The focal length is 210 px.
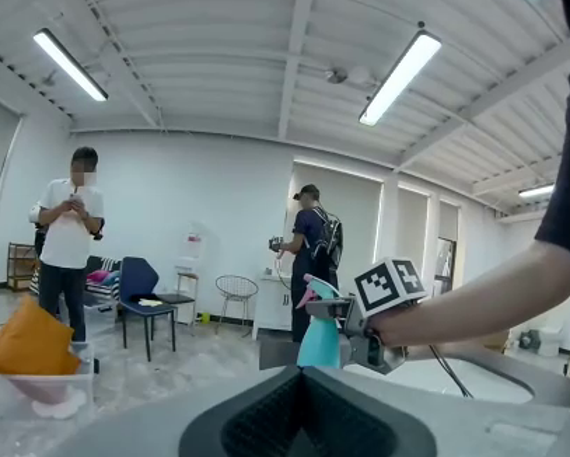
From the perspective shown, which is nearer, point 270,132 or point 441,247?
point 270,132

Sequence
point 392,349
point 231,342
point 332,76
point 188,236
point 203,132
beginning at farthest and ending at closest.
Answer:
point 203,132, point 188,236, point 231,342, point 332,76, point 392,349

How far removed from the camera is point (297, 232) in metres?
1.721

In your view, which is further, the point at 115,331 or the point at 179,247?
the point at 179,247

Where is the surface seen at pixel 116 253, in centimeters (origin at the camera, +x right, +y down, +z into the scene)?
(-255.0, 28.4, 276.8)

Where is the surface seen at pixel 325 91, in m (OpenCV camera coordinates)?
(0.441, -1.596, 2.276)

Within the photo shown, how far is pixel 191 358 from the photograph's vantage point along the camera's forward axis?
1662 mm

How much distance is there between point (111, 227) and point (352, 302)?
12.296 ft

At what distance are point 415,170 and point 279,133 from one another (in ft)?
7.532

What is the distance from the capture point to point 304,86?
224.6cm

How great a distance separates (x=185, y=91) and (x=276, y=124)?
130.6 cm

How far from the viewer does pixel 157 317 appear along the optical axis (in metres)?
2.494

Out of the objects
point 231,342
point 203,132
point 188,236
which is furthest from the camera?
point 203,132

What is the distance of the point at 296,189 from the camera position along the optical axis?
10.737 feet

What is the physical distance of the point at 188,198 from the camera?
3.012 meters

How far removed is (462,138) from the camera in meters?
2.289

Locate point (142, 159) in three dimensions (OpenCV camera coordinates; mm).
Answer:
(-2233, -1147, 3022)

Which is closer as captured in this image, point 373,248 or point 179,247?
point 179,247

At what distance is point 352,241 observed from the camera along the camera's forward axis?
3287 mm

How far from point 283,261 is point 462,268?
3551 mm

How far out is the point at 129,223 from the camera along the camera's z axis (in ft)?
9.383

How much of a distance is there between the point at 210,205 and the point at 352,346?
3035 millimetres

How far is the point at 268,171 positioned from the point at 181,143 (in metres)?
1.438
